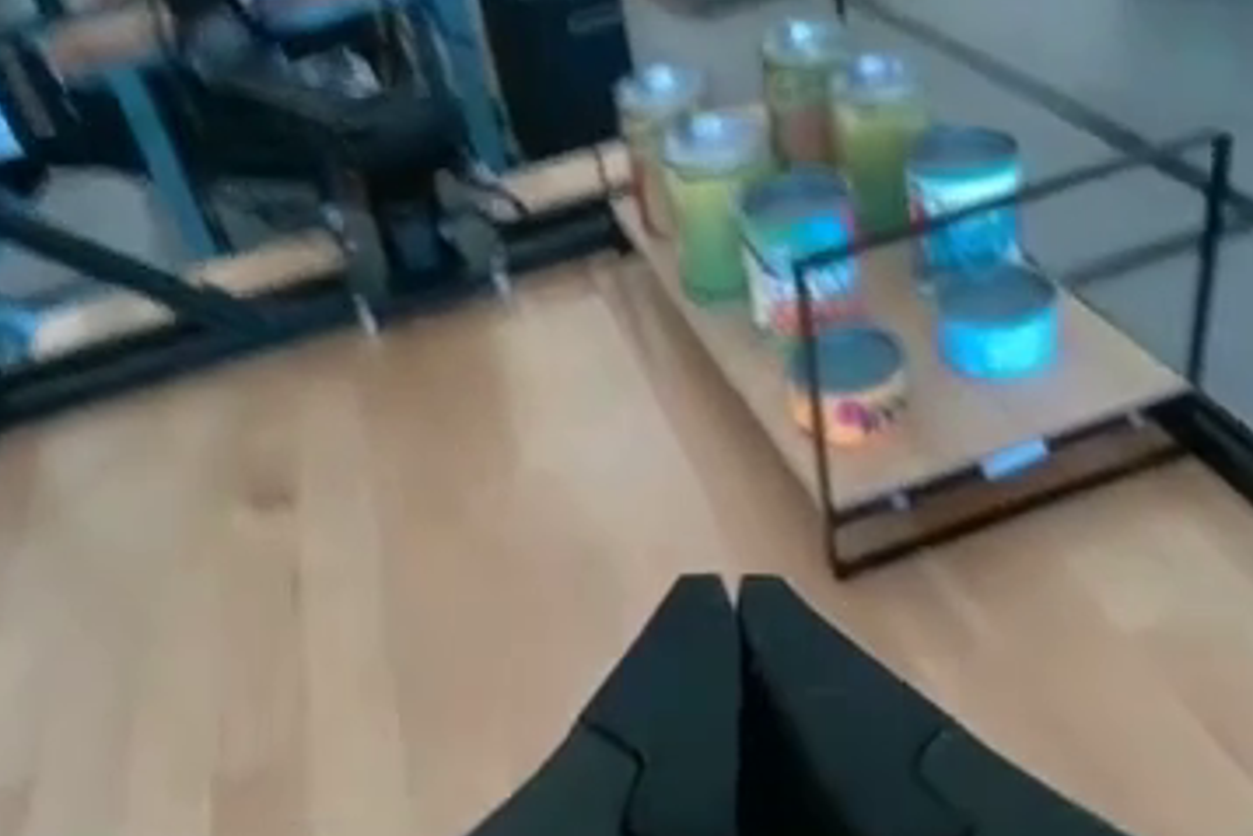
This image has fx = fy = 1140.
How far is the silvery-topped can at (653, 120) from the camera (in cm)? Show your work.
Actual size ~ 9.1 cm
Edge pixels: (637, 198), (666, 64)
Size in pixels = sqrt((666 - 637)**2 + (198 - 64)**2) = 137 px
Depth = focal length * actual size / size in pixels = 1140 * 9.1 / 137 = 75.7 cm
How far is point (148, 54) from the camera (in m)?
1.929
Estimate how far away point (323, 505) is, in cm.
71.0
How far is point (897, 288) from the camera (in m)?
0.687
